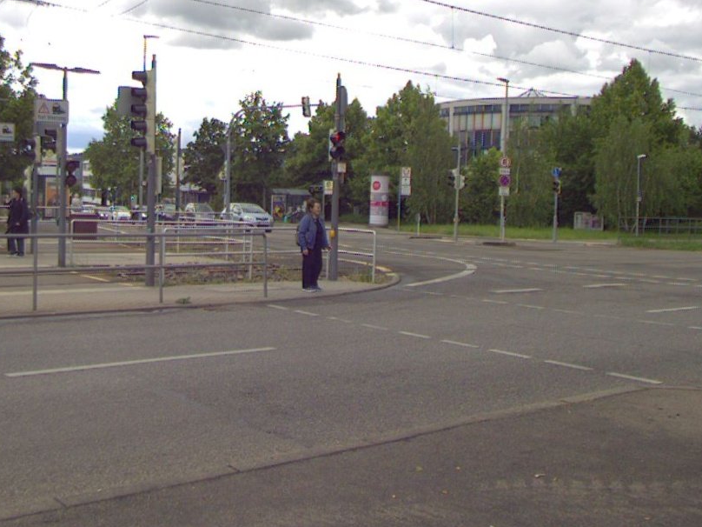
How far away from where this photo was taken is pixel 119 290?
42.4 feet

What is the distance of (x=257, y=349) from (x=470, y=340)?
8.23 feet

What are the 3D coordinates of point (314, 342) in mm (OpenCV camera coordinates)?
(-409, 787, 9056)

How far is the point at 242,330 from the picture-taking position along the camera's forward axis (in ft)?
32.1

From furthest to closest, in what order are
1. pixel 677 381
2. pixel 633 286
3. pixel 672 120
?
pixel 672 120 → pixel 633 286 → pixel 677 381

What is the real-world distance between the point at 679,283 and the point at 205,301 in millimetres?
10419

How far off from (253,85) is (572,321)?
67215 mm

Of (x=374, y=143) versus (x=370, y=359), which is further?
(x=374, y=143)

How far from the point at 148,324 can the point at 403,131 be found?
5516cm

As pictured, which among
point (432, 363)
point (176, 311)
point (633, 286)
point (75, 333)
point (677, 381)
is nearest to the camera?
point (677, 381)

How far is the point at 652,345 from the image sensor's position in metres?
10.0

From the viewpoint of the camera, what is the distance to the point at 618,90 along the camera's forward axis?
70.6m

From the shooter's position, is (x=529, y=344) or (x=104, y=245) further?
(x=104, y=245)

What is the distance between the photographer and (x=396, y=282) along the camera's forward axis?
16.5 metres

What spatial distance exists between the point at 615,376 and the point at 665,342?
2.46 meters

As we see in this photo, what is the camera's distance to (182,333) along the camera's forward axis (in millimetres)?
9325

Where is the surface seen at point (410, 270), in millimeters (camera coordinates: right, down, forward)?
(1218, 146, 19167)

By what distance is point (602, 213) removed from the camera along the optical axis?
59979 mm

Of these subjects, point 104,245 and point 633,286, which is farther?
point 104,245

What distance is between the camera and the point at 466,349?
9151 mm

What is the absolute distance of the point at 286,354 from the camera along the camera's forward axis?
27.1ft

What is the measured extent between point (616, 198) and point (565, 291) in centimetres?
4548

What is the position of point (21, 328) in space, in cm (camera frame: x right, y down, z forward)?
(-361, 71, 898)
